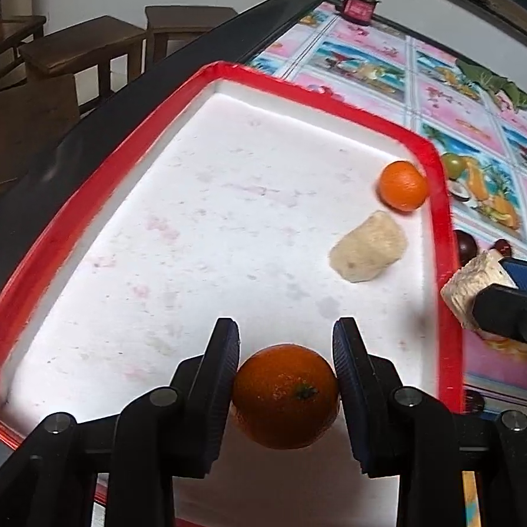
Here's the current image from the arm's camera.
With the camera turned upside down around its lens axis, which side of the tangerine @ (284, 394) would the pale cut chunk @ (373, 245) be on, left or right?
left
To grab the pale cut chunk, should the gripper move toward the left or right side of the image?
right
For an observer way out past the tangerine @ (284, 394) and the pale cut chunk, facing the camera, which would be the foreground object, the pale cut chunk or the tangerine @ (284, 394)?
the pale cut chunk
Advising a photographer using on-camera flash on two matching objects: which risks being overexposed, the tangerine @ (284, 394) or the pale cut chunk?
the tangerine
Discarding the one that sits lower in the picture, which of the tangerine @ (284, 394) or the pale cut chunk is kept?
the pale cut chunk
